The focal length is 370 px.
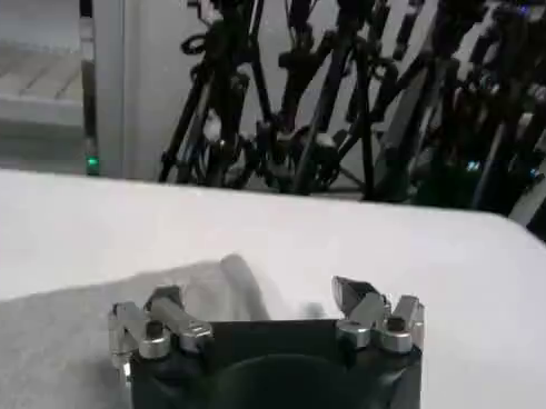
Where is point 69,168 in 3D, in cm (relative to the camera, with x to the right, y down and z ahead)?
(-55.7, -9.9, 97.9)

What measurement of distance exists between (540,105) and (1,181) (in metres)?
1.12

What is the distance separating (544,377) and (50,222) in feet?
1.07

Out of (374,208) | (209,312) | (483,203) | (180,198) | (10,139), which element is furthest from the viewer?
(483,203)

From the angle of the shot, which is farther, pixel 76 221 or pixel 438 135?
pixel 438 135

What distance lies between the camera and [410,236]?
0.33m

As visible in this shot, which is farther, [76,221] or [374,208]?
[374,208]

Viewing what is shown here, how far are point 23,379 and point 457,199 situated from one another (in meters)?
1.08

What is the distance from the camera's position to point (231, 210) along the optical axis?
1.010 feet

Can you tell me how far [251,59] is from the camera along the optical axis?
67.9cm

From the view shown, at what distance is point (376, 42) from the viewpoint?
943 millimetres

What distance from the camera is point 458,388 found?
199 millimetres

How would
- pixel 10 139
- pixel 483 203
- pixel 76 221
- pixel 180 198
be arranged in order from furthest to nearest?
pixel 483 203 > pixel 10 139 > pixel 180 198 > pixel 76 221

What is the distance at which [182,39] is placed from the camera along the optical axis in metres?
1.06

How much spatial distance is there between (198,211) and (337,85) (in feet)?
2.20

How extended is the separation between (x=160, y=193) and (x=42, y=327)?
0.494 ft

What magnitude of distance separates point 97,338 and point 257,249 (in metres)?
0.12

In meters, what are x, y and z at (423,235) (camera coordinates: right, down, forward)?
(0.135, 0.028, 0.338)

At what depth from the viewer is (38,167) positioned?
96.5 centimetres

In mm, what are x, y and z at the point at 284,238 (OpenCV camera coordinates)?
(8, 27, 289)

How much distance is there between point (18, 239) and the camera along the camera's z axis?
0.23 meters

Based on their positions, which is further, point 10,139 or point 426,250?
point 10,139

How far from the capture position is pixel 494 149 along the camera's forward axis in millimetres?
1037
